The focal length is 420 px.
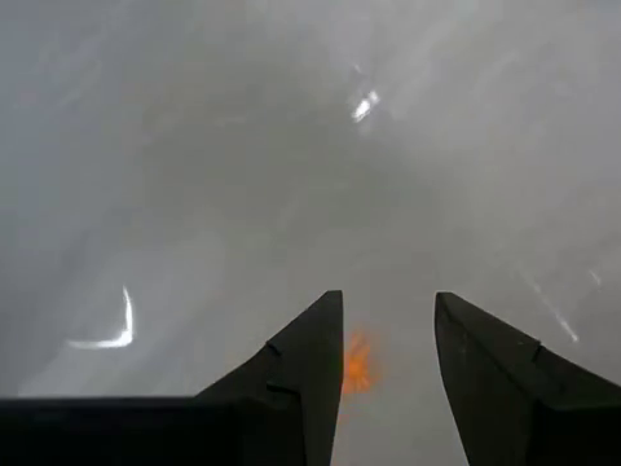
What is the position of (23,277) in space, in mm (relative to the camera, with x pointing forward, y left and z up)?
(155, 99, -16)

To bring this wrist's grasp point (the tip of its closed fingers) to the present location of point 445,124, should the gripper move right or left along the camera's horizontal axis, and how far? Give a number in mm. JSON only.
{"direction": "right", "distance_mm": 30}

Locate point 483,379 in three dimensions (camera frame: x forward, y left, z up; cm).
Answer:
(7.3, -3.1, -2.7)

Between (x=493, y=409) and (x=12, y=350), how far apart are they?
16.8cm

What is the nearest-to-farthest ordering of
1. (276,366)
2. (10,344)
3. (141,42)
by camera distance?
(276,366), (141,42), (10,344)

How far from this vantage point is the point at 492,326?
0.263ft

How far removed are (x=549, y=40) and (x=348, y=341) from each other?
14.3cm

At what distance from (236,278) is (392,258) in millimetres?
62

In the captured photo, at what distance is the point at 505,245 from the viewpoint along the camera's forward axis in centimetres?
17.4

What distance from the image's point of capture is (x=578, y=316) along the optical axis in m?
0.190

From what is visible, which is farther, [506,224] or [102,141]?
[506,224]

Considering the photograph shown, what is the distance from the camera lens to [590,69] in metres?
0.155

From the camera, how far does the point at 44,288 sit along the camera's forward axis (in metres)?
0.157

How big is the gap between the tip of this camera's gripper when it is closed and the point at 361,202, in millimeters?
62

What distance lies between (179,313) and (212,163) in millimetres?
59

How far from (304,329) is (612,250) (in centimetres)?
17.4

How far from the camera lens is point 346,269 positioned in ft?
0.551

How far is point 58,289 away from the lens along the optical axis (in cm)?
15.7

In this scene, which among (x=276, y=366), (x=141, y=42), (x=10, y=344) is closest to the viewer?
(x=276, y=366)

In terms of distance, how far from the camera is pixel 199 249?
159 mm

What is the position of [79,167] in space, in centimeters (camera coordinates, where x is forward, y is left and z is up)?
(14.6, 7.6, 2.1)

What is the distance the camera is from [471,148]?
15.9cm

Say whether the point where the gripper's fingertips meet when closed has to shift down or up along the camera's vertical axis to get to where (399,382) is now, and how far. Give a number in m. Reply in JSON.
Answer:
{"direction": "down", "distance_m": 0.048}

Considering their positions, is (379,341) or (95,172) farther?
(379,341)

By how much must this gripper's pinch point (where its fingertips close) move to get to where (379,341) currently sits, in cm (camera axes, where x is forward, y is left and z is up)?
(7.2, -0.9, -2.7)

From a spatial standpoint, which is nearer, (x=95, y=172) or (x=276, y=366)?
(x=276, y=366)

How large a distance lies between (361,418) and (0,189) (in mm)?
166
